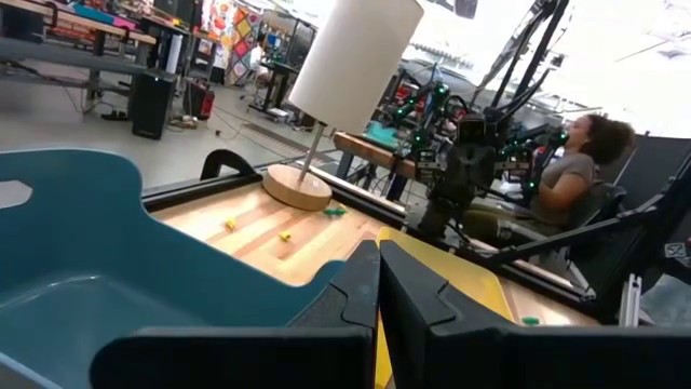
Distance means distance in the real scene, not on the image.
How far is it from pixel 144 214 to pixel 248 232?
20.5 cm

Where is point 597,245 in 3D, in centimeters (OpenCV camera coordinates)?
(52.7, 10.2, 73.0)

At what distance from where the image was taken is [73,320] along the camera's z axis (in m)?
0.27

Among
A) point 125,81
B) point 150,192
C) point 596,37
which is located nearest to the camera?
point 150,192

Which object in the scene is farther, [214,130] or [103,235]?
[214,130]

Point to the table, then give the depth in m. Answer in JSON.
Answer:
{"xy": [248, 239], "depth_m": 0.497}

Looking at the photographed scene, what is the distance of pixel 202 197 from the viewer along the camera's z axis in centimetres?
56.7

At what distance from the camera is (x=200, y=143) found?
3.77 m

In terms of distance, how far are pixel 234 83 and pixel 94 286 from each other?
6.00 meters

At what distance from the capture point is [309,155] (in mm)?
718

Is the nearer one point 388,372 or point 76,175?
point 76,175

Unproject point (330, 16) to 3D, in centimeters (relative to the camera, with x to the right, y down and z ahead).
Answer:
(-2.8, -30.2, 58.2)

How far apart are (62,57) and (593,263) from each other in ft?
12.48

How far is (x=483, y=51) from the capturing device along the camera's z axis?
4.79m

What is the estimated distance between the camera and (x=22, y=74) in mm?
2845

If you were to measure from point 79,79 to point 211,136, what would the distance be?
1.32m

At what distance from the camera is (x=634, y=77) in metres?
4.32

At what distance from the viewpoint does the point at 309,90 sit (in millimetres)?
611
